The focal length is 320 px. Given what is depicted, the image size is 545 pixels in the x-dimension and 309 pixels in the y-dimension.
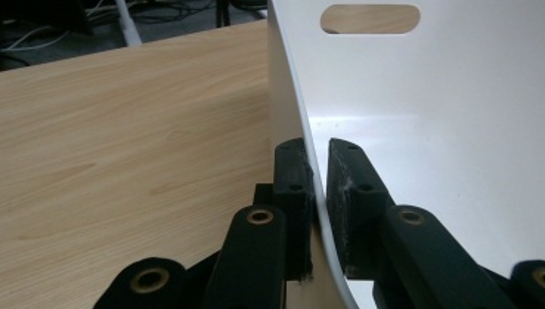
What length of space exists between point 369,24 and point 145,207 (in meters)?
0.42

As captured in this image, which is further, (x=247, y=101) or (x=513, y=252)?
(x=247, y=101)

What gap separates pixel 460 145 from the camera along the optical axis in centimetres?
26.9

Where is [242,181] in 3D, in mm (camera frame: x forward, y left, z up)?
(269, 24, -22)

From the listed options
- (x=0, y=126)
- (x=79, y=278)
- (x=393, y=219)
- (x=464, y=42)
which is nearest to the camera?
(x=393, y=219)

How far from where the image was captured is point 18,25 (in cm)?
170.8

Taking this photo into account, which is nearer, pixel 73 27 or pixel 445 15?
pixel 445 15

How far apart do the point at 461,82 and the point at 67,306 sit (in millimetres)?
330

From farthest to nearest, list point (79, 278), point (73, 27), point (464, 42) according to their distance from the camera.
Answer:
1. point (73, 27)
2. point (464, 42)
3. point (79, 278)

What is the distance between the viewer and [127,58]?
40.4 cm

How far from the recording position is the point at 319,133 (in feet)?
0.97

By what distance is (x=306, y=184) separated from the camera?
8.2 cm

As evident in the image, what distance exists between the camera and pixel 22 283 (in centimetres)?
21.1

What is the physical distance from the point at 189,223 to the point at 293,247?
176mm

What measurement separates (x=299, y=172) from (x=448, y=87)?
0.811 ft

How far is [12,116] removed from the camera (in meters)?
0.33

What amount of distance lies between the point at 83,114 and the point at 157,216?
15.8 centimetres

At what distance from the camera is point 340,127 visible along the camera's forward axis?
301 mm

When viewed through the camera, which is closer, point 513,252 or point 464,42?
point 513,252

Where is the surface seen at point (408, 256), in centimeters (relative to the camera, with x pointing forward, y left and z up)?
(5.9, -2.6, -1.9)

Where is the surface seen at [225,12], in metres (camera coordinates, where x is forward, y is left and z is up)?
(1.068, 0.155, 0.468)

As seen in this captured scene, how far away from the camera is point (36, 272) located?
0.707ft

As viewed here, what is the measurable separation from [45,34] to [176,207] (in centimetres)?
190.7
